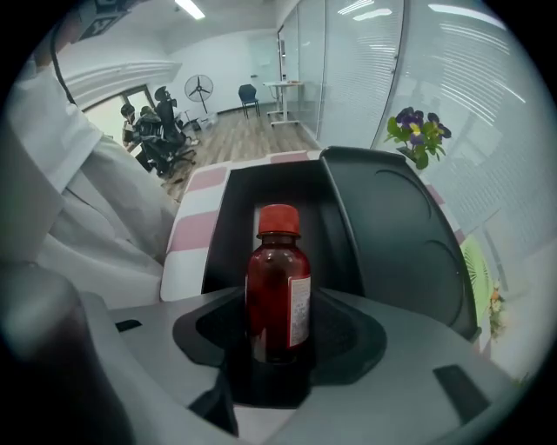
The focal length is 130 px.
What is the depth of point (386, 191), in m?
0.12
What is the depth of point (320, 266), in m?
0.14
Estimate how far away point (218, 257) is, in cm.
11.6
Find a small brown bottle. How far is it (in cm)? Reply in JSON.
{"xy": [278, 282], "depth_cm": 7.6}
